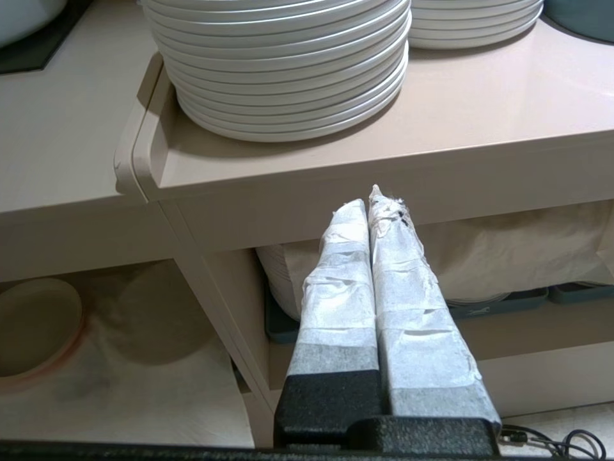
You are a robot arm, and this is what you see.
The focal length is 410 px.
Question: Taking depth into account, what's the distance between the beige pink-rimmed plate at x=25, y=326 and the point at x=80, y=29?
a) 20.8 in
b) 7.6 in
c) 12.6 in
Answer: a

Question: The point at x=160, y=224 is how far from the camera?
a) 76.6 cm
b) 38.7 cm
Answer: b

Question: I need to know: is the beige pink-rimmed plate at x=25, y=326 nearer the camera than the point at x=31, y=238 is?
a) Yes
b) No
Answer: b

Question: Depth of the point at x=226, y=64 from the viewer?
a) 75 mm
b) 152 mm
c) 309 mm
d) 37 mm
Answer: c

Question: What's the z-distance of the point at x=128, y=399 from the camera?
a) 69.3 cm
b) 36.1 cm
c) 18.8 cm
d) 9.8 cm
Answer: a

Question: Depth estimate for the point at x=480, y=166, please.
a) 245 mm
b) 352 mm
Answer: b

